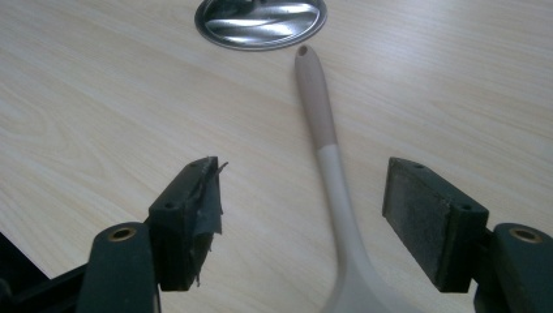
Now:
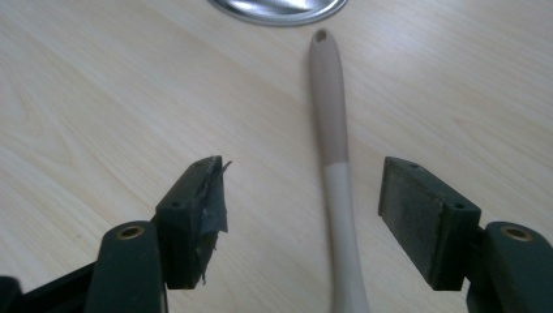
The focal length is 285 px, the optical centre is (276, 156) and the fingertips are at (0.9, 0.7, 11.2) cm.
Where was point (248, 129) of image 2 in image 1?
[249, 132]
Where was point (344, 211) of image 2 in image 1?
[339, 186]
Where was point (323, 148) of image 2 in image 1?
[314, 136]
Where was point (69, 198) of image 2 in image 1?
[103, 202]
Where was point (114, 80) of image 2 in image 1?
[134, 108]
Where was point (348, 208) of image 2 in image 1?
[342, 182]
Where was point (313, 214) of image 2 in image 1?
[314, 194]
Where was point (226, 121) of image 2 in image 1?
[230, 128]
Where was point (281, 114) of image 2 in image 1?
[276, 116]
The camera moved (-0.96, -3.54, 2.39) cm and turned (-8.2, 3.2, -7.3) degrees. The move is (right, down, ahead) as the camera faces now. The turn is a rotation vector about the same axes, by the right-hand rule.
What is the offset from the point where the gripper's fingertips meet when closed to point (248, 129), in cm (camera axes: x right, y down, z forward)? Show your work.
Same point in image 1: (249, 132)
Lens distortion: small
Corrected for the turn = (249, 132) rotated by (8.2, -3.2, 7.3) degrees = (238, 86)
Shift in y = 86 − 129 = -43 px
Pixels from centre = 86 − 156 = -70 px
Depth = (focal length × move down − pixels from centre × move ahead) / shift = (285 × (-3.54) − (-70) × 2.39) / (-43) = (-1008.9 − (-167.3)) / (-43) = -841.6 / (-43) = 19.6 cm
Right of the camera = (x − centre x) × depth / focal length = (248 − 276) × 19.6 / 285 = -1.9 cm
Down from the camera = (y − centre y) × depth / focal length = (129 − 156) × 19.6 / 285 = -1.9 cm
Offset = (right, down, depth) − fingertips = (-1.9, -1.9, 19.6) − (0.9, 0.7, 11.2) = (-2.8, -2.6, 8.4) cm
Would closing now pinch that exact spot? no
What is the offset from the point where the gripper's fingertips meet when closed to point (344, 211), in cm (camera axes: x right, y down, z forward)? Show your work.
Same point in image 1: (339, 186)
Lens distortion: small
Corrected for the turn = (339, 186) rotated by (8.2, -3.2, 7.3) degrees = (320, 152)
Shift in y = 152 − 211 = -59 px
Pixels from centre = 152 − 156 = -4 px
Depth = (focal length × move down − pixels from centre × move ahead) / shift = (285 × (-3.54) − (-4) × 2.39) / (-59) = (-1008.9 − (-9.56)) / (-59) = -999.34 / (-59) = 16.9 cm
Right of the camera = (x − centre x) × depth / focal length = (344 − 276) × 16.9 / 285 = 4.0 cm
Down from the camera = (y − centre y) × depth / focal length = (211 − 156) × 16.9 / 285 = 3.3 cm
Offset = (right, down, depth) − fingertips = (4.0, 3.3, 16.9) − (0.9, 0.7, 11.2) = (3.1, 2.6, 5.7) cm
Would closing now pinch that exact spot? no
